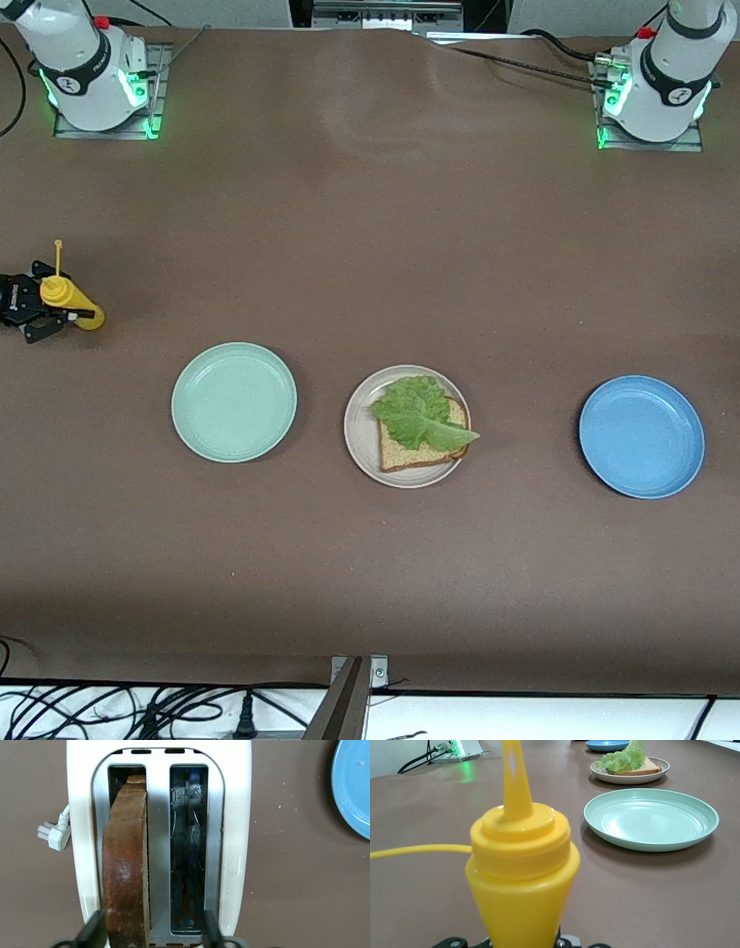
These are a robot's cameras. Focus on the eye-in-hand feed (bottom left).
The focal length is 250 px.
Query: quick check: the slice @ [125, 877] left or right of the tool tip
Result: I'd say left.
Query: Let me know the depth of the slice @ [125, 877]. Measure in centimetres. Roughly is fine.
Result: It's about 12 centimetres away.
